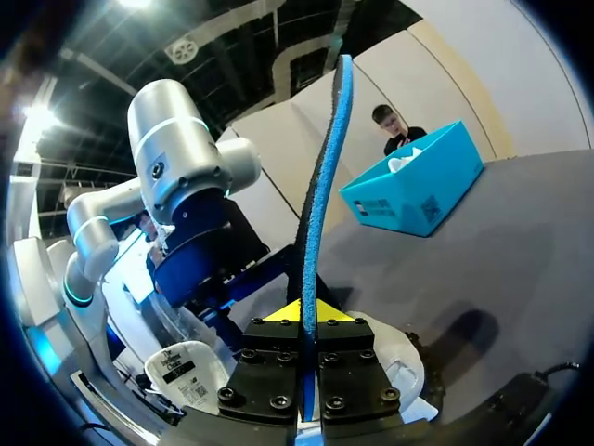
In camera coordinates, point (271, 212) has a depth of 5 ft.
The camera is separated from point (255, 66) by 11 ft.
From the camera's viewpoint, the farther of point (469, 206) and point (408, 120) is point (408, 120).
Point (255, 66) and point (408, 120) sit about 13 ft from each other.
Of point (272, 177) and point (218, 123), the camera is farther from point (218, 123).
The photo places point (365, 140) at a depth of 6 ft.
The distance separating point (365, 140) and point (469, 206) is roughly 5 ft.
